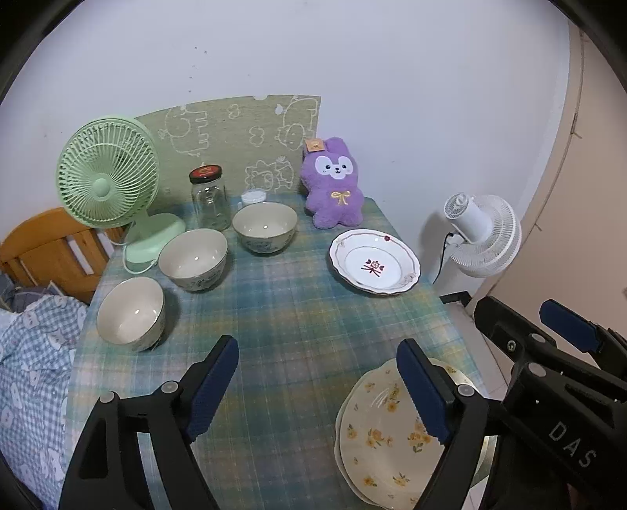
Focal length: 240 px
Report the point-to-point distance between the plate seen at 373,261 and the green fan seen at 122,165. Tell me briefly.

I get 48.8 cm.

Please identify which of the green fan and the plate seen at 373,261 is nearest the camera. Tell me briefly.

Closer: the green fan

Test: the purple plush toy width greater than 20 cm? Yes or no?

No.

